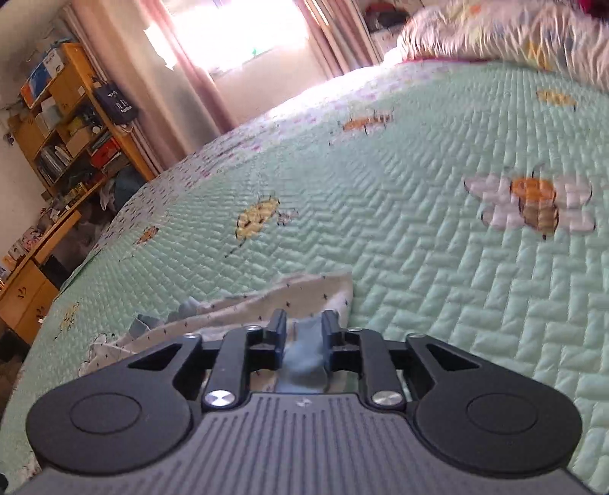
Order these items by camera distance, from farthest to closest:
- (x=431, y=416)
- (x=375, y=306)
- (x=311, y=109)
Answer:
(x=311, y=109), (x=375, y=306), (x=431, y=416)

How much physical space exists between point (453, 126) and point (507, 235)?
261 mm

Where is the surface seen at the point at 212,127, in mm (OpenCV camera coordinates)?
(-729, -936, 2007)

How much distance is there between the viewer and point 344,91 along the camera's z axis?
3.066 ft

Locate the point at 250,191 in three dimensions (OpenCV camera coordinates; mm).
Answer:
(-102, -105, 521)

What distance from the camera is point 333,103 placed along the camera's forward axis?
83.2cm

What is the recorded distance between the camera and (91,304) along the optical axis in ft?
1.65

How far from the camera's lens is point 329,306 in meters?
0.21

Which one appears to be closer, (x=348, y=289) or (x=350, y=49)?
(x=348, y=289)

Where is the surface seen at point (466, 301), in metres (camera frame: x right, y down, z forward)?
(0.113, 0.038, 0.174)

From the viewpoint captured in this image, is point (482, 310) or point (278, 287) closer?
point (482, 310)

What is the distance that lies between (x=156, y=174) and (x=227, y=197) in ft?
6.10

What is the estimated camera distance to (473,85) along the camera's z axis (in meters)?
0.48

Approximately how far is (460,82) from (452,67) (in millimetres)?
238

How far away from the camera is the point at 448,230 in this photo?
232 millimetres

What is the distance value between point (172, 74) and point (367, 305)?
90.99 inches

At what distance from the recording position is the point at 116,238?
0.85 meters

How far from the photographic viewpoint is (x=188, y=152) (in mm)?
1985

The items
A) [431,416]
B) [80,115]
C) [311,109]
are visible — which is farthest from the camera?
[80,115]

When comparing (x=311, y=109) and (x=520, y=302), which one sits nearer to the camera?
(x=520, y=302)

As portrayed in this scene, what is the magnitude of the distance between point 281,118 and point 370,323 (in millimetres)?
971

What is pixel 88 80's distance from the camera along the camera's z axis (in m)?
1.40

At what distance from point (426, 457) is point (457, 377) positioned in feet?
0.09
